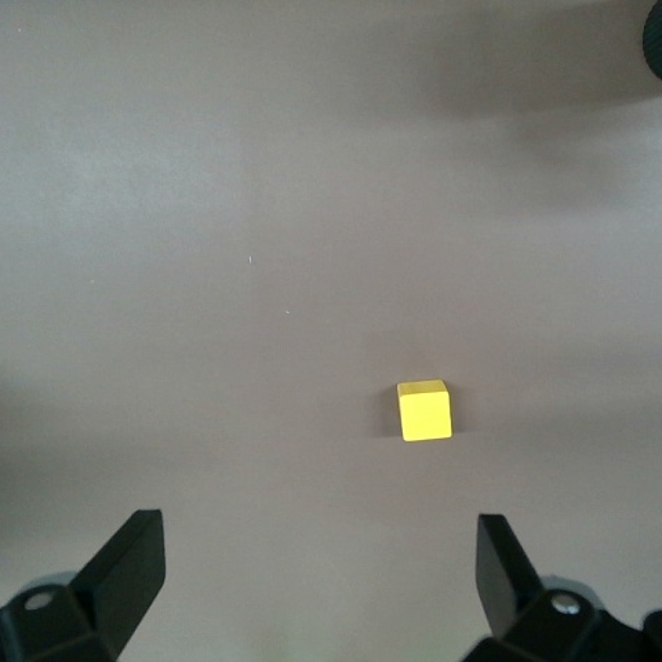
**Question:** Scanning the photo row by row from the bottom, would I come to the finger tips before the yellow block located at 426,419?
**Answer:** Yes.

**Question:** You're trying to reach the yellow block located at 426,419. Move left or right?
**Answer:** Looks like right.

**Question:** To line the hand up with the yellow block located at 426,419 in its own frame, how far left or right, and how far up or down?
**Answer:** Shift 0.081 m right and 0.071 m down.

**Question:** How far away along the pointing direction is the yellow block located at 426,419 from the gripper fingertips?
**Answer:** 0.370 m or so.

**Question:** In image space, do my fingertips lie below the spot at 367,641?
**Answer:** No.

